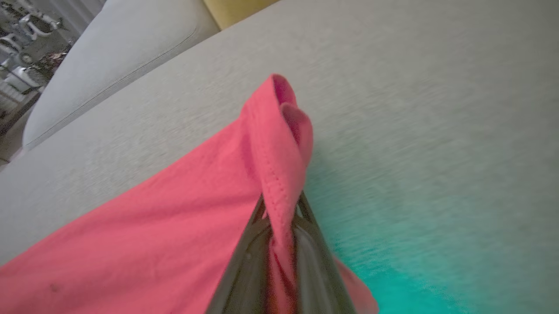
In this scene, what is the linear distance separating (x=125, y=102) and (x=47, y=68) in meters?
3.263

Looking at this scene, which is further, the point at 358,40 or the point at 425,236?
the point at 358,40

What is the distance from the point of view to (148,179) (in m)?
0.142

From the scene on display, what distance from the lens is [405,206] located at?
0.320ft

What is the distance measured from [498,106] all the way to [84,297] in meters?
0.241

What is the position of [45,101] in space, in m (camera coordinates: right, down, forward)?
(-0.576, -0.180, 0.501)

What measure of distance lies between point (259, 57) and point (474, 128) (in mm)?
171

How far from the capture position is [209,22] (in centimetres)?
49.9

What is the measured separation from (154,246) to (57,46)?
3.513 meters

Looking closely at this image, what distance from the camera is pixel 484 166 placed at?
0.096 meters

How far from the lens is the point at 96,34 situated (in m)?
0.621

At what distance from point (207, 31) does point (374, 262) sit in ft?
1.846

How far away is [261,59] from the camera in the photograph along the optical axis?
0.194 m

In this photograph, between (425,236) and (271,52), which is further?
(271,52)

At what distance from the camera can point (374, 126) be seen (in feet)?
0.399

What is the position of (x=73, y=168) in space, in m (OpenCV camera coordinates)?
(-0.201, -0.006, 0.203)

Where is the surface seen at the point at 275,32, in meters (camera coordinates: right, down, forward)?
(-0.005, -0.146, 0.218)

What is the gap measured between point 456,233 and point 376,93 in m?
0.089

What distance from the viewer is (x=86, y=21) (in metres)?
2.534

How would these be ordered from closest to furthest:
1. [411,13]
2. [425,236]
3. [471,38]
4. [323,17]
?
[425,236] < [471,38] < [411,13] < [323,17]

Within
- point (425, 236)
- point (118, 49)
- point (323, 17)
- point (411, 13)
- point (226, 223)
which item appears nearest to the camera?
point (425, 236)

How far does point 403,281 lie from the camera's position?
0.085m

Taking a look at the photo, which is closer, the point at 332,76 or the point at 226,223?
the point at 226,223
